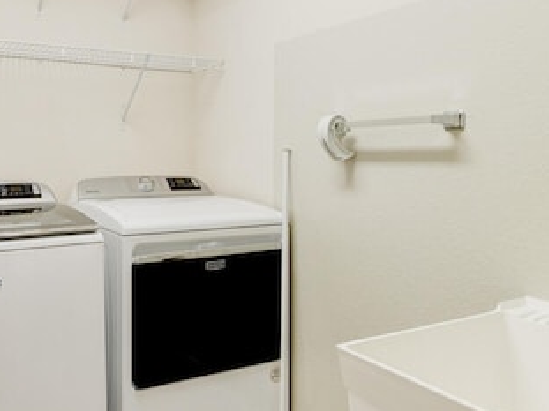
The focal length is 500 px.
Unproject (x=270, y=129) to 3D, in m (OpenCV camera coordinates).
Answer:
(-0.03, -0.33, 2.18)

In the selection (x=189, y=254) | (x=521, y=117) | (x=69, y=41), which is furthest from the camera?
(x=69, y=41)

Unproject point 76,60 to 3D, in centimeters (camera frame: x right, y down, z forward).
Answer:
(-92, -68, 213)

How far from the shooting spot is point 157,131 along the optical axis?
2.52 m

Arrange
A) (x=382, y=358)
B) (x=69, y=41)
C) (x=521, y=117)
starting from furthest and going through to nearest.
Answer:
(x=69, y=41) > (x=521, y=117) > (x=382, y=358)

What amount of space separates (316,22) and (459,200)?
863 millimetres

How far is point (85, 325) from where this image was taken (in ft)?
5.25

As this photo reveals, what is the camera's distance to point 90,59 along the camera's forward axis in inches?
85.0

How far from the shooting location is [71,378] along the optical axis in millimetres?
1585

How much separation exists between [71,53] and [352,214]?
141cm

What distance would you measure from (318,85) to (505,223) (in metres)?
0.80

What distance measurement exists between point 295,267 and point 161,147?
96 cm

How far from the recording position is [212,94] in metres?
2.51

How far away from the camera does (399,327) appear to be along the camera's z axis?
178 centimetres

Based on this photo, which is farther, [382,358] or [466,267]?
[466,267]

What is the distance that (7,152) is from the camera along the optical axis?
2.03 metres

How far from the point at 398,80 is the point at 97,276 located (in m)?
1.17

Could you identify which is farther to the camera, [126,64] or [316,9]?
[126,64]

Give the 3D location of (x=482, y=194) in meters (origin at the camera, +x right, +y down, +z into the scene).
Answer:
(0.54, -0.04, 1.52)

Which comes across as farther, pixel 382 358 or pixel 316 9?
pixel 316 9

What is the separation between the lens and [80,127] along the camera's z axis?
2.23 meters

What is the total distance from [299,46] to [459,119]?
0.74 metres

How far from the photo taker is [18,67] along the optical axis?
79.2 inches
